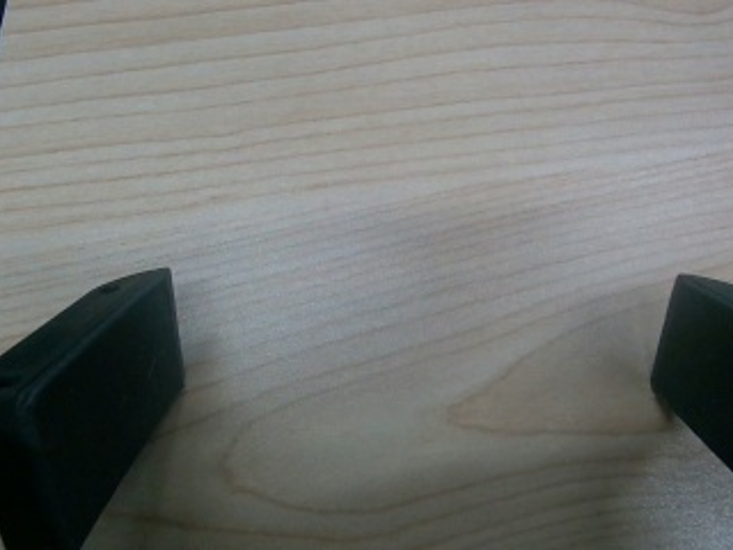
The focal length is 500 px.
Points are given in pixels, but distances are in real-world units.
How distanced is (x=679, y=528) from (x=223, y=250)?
132 mm

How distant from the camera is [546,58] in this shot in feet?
0.569

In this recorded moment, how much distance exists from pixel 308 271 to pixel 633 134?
0.377ft

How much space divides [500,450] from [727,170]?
11.7 cm

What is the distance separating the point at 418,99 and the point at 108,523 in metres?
0.142

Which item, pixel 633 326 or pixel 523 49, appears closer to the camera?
pixel 633 326

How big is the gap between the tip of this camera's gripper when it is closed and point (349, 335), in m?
0.024

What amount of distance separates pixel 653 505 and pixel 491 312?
5.8 centimetres

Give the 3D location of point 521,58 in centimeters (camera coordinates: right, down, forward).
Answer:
(5.4, -7.6, 17.3)

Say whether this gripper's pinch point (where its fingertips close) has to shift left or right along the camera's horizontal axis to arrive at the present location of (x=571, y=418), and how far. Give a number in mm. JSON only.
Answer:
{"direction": "right", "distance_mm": 40}

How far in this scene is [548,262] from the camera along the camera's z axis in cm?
14.0

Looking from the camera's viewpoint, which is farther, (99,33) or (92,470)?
(99,33)

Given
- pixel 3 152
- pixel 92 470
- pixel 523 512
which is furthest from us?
pixel 3 152

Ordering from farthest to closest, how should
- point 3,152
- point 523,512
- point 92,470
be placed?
point 3,152 > point 523,512 > point 92,470

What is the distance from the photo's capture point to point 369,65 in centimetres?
16.9

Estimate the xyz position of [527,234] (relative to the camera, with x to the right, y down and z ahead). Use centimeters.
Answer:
(4.7, -1.2, 14.4)

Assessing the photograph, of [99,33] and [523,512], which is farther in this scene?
[99,33]

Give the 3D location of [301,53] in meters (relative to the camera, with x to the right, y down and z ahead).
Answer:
(-0.022, -0.076, 0.171)

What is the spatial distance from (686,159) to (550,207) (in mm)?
51

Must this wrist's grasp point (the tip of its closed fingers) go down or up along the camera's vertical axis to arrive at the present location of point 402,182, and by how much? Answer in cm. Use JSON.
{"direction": "up", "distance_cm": 3.6}

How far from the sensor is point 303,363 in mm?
127

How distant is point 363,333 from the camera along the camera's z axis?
0.130 meters

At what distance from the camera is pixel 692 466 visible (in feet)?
0.386

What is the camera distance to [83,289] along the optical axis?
0.133 metres

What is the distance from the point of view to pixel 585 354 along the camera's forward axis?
0.424 ft

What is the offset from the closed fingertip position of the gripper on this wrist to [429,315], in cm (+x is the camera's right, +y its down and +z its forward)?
(0.6, 0.3, 2.0)

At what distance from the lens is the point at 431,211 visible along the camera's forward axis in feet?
0.480
